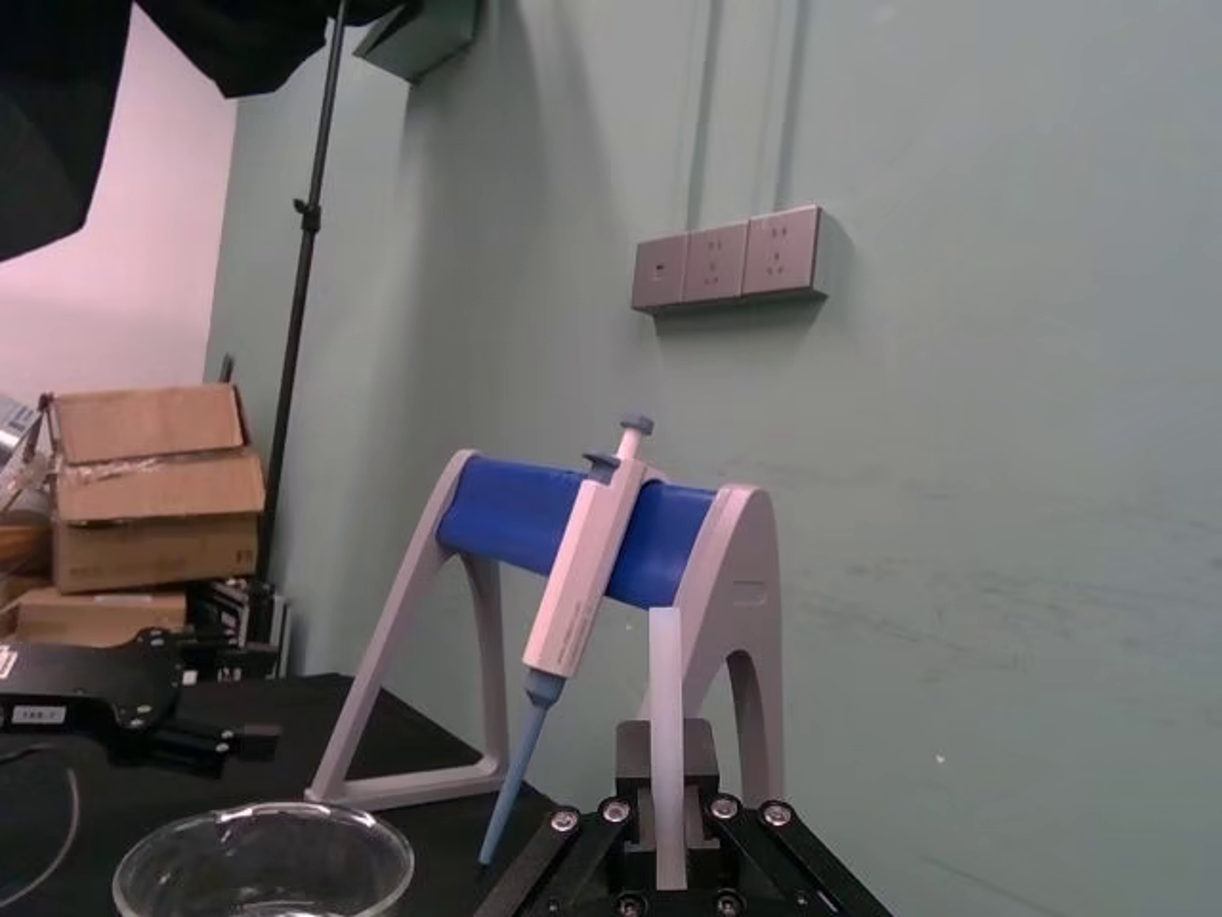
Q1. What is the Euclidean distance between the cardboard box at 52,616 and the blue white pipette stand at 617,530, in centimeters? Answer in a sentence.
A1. Going straight from the cardboard box at 52,616 to the blue white pipette stand at 617,530 covers 167.0 centimetres.

